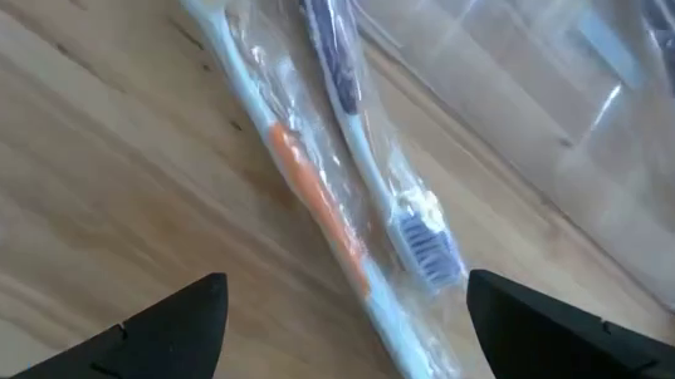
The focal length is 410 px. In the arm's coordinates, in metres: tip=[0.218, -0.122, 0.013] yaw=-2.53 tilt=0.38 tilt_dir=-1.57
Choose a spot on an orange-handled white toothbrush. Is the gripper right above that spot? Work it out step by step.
Orange-handled white toothbrush: at (336, 222)
Going straight down, the gripper lands at: (330, 266)
Offset right in the picture ~ 0.001 m
Offset up in the picture ~ 0.015 m
Picture right, in the arm's axes = (cos(yaw), sin(yaw)) = (cos(-2.53), sin(-2.53)) = (-0.819, -0.574)
Picture up, in the arm's axes = (-sin(yaw), cos(yaw)) = (0.574, -0.819)
Move = offset right * picture right + offset up * picture up = 0.001 * (-0.819, -0.574) + 0.015 * (0.574, -0.819) = (0.008, -0.013) m
Goal = tip + move = (0.218, -0.122) + (0.008, -0.013) = (0.226, -0.135) m
Length of the move = sqrt(0.008**2 + (-0.013)**2) = 0.015 m
Lined up (within 0.02 m)? 0.015 < 0.02, so yes
